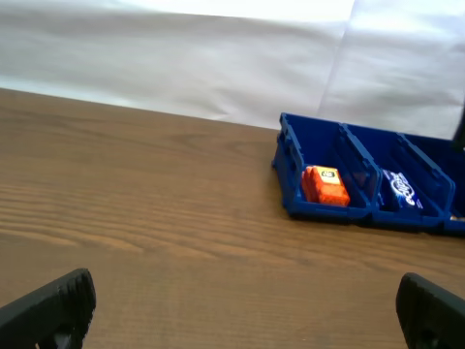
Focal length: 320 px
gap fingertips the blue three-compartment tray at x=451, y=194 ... 39.3 centimetres.
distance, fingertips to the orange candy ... 31.1 centimetres.
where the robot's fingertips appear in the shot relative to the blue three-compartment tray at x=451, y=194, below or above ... Below.
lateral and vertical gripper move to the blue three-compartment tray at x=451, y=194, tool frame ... 24.6 centimetres to the right, 12.0 centimetres down.
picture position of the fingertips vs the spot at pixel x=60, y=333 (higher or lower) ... Higher.
